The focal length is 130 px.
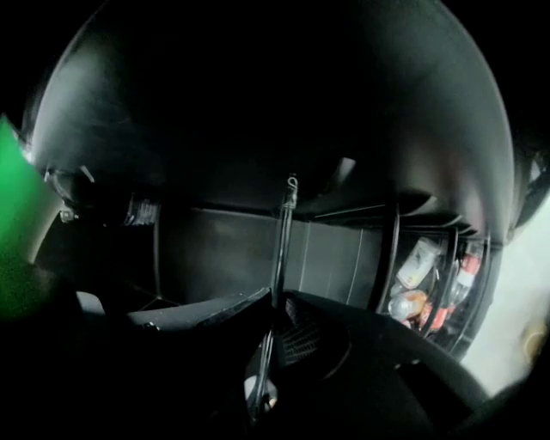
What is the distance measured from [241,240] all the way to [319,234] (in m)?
0.181

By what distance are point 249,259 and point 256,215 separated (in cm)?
10.5

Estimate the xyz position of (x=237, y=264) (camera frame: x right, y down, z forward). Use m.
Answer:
(-0.088, 0.101, 0.289)

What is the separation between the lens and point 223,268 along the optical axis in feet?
0.940

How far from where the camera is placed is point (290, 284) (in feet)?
0.935

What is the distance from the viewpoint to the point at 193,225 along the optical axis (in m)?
0.282

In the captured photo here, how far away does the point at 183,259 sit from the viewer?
0.918 ft

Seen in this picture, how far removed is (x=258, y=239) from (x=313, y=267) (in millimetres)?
146

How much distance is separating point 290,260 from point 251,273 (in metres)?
0.096

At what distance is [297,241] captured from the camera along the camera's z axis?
28.8cm

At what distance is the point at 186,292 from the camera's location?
0.278m

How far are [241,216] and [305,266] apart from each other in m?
0.189

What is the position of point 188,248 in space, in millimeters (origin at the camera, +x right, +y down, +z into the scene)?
(-213, 68, 281)

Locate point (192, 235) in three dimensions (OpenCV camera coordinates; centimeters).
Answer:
(-19.9, 3.6, 28.2)

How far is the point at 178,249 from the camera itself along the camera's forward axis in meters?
0.279

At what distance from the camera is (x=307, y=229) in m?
0.290

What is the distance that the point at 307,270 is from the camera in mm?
290
